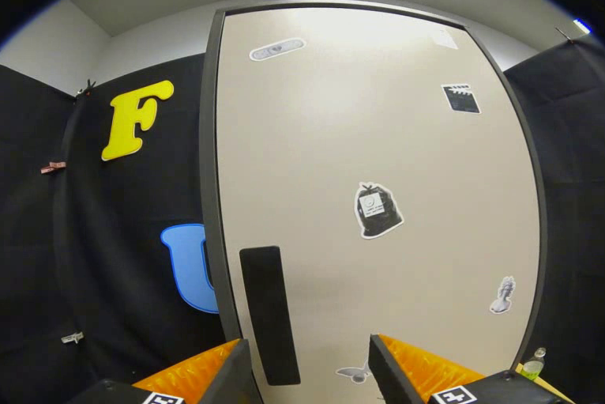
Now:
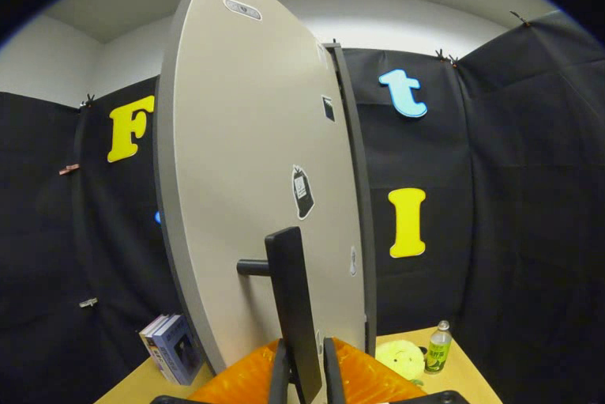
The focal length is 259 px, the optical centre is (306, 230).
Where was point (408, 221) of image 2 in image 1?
hidden
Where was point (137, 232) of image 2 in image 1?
[131, 250]
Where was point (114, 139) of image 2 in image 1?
[112, 132]
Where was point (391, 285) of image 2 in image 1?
hidden
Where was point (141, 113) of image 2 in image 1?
[151, 100]
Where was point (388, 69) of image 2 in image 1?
hidden
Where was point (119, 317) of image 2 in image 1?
[111, 356]
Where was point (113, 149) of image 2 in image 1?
[110, 144]
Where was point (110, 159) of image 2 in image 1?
[105, 156]
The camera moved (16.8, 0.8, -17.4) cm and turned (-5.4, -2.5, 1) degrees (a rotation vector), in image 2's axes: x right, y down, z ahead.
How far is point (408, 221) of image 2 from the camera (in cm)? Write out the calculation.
Same point in image 1: hidden, so can't triangulate
Depth: about 95.5 cm
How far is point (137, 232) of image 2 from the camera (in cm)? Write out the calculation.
Same point in image 1: (131, 250)
Lens distortion: too large to triangulate
Depth: about 85.9 cm
